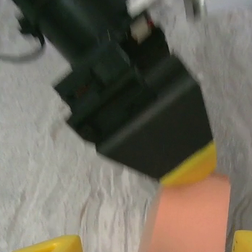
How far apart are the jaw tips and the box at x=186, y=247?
Around 68 mm.
